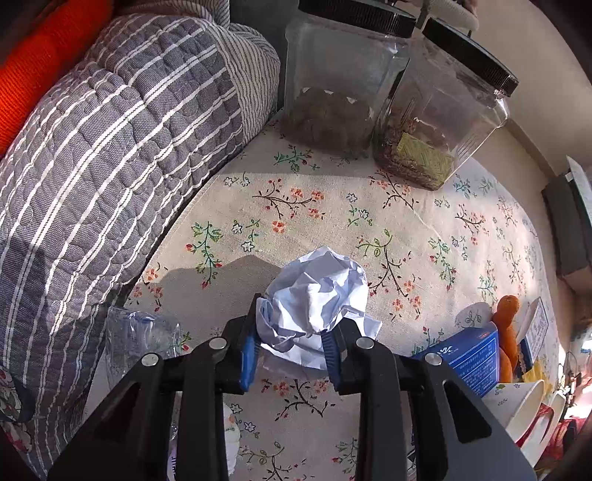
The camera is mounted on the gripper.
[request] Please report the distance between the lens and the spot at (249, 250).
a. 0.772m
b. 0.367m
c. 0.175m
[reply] c
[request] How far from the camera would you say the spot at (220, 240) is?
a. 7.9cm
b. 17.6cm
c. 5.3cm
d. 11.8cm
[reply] b
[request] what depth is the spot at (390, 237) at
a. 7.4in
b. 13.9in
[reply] a
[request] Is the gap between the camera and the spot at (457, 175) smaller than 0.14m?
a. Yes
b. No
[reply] b
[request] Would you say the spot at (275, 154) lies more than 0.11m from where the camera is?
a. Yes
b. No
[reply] a
